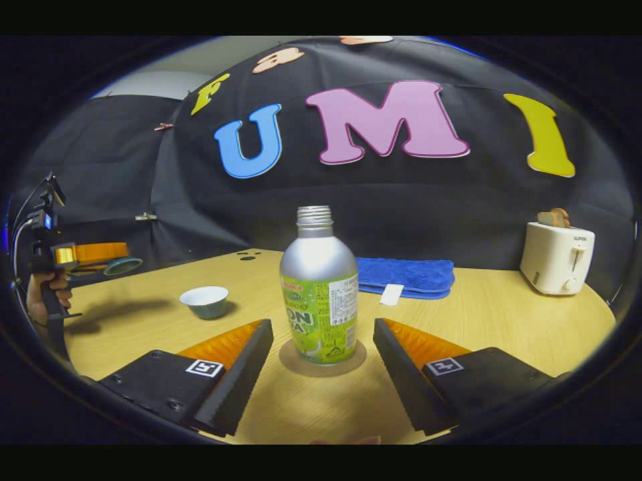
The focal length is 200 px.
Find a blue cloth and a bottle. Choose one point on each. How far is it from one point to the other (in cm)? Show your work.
Blue cloth: at (406, 276), depth ≈ 37.2 cm
Bottle: at (318, 286), depth ≈ 14.8 cm
Difference in the image plane ≈ 17.0 cm
Depth difference = 37.2 - 14.8 = 22.4 cm
Distance = sqrt(difference in the image plane^2 + depth difference^2) = sqrt(17.0^2 + 22.4^2) = 28.1 cm
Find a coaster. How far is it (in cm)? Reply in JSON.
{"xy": [325, 370], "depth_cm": 17.8}
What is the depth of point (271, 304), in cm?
33.4
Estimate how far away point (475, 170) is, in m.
0.298
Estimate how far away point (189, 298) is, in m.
0.279
